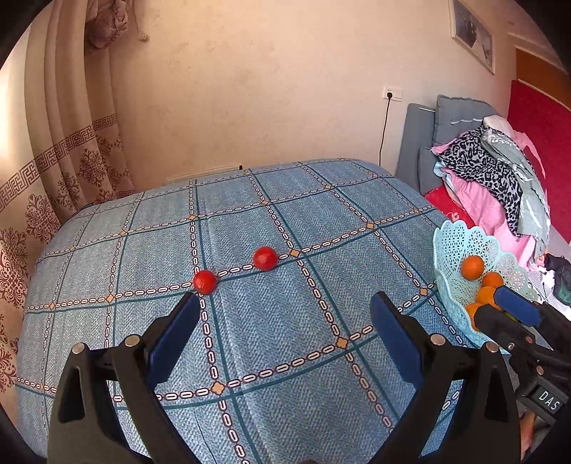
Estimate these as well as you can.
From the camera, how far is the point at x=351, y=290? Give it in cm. around 24.1 centimeters
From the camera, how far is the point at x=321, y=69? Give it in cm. around 88.9 centimeters
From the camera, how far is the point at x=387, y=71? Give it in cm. around 95.6 centimeters
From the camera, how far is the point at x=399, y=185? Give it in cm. around 42.2 centimeters
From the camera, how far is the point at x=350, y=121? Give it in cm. around 112.6 centimeters
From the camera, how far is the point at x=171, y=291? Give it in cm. around 23.2 centimeters
